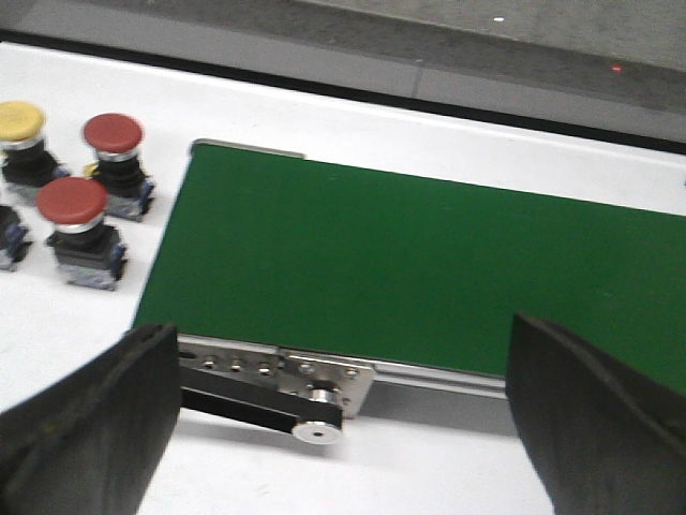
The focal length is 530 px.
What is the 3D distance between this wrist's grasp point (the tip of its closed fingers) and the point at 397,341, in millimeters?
179

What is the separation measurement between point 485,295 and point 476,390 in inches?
2.28

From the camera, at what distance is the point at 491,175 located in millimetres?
505

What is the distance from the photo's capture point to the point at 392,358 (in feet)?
0.93

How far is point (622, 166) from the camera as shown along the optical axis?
54.6cm

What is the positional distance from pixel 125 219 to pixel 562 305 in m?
0.31

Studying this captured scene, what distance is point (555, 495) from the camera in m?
0.10

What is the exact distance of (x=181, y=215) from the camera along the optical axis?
32.6 centimetres

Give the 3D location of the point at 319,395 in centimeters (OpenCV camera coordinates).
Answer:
(-1.3, 8.8, 29.2)

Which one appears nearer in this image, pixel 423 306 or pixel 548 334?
pixel 548 334

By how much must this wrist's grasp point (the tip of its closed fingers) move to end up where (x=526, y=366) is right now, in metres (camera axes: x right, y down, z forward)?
(0.038, -0.006, -0.008)

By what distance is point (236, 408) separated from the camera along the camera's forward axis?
0.913 ft

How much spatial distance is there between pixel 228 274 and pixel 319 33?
289 mm

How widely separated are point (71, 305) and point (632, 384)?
0.35m

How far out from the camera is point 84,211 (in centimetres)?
30.8

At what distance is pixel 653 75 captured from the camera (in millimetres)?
507

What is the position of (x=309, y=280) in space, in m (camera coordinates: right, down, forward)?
(-0.020, 0.026, 0.309)

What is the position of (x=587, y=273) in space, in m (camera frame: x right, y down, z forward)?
(0.159, 0.024, 0.347)

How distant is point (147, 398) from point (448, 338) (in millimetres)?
225

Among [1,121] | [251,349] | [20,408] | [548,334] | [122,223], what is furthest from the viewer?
[122,223]

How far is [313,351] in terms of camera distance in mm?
281

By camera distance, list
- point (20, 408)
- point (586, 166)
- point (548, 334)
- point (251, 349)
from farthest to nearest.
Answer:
point (586, 166) > point (251, 349) > point (548, 334) > point (20, 408)

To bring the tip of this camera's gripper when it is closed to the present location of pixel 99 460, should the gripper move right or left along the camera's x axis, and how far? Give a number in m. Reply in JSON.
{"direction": "left", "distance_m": 0.036}

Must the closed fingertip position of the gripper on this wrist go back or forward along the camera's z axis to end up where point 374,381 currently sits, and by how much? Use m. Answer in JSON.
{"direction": "forward", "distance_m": 0.177}

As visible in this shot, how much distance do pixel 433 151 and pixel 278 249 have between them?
249 mm

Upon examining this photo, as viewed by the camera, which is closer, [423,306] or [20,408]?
[20,408]

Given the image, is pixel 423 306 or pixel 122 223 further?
pixel 122 223
